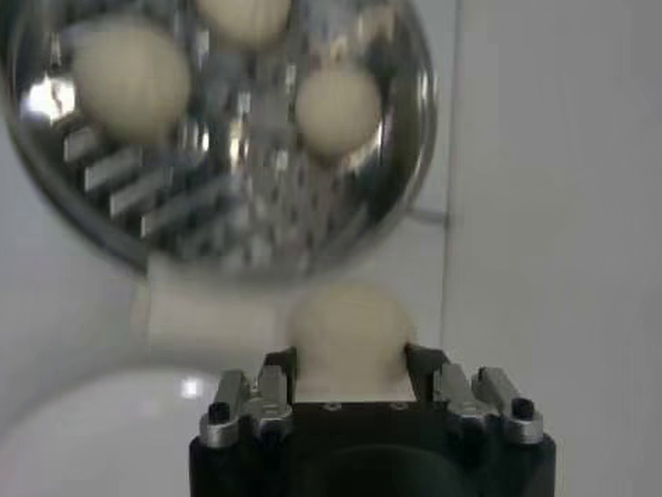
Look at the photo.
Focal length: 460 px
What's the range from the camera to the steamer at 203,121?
~13.8 inches
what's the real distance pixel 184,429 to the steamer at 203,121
~11.4 inches
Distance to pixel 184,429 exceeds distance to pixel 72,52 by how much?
~5.0 inches
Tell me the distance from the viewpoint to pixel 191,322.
~11.0 inches
